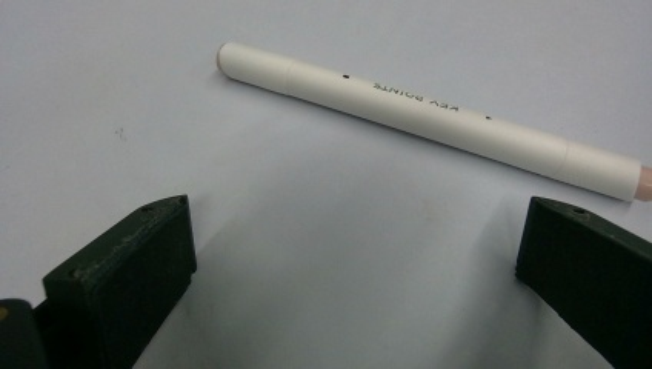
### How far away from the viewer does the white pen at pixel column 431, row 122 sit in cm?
around 11.0 centimeters

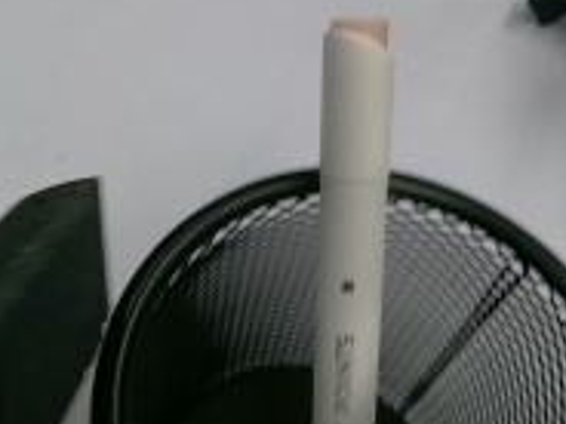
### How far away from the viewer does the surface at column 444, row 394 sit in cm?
around 17.6 centimeters

